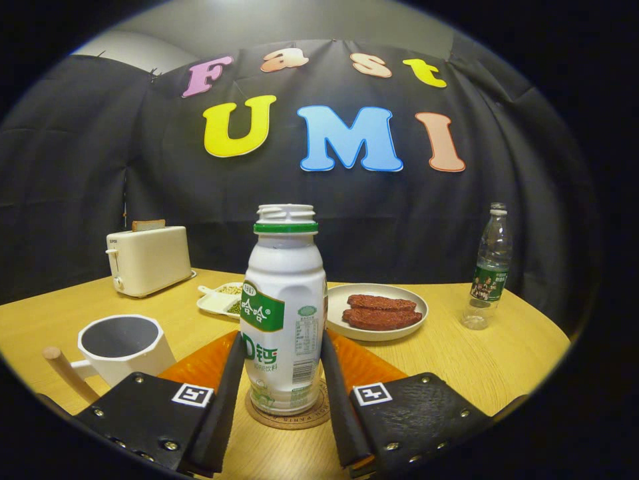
Query: Point to a pale plate, then give the depth in centimeters.
Result: <376, 312>, 30.4 centimeters
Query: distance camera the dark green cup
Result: Not found
Query: Where in the image do you see a small white dish, and how far from the camera (in centimeters)?
Result: <218, 300>, 37.7 centimeters
Query: Do you see a cream toaster anywhere? Reply YES or NO.
Result: YES
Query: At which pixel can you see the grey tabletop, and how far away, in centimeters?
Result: Not in frame
Query: Would the spot at pixel <343, 404> be farther from the viewpoint than the spot at pixel <423, 112>? Reply YES or NO.
Result: NO
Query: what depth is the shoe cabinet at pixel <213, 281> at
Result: Not in the image
Query: Is there a white cup in view? Reply YES or NO.
Result: YES
Query: Say the depth of the spot at pixel <407, 243>.
Result: 73.1 centimeters
